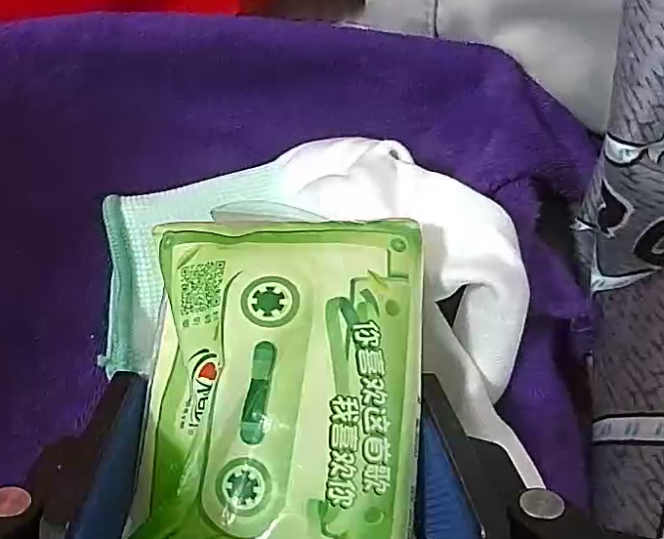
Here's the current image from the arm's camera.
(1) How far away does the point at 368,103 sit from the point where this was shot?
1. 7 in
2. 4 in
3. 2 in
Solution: 1
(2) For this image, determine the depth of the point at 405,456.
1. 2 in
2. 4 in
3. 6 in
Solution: 2
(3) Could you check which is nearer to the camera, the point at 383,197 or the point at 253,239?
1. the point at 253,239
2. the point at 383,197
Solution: 1
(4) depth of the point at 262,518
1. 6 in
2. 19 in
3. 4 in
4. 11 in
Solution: 3
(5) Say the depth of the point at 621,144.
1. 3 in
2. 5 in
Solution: 2
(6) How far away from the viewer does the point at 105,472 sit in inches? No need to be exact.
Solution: 3 in
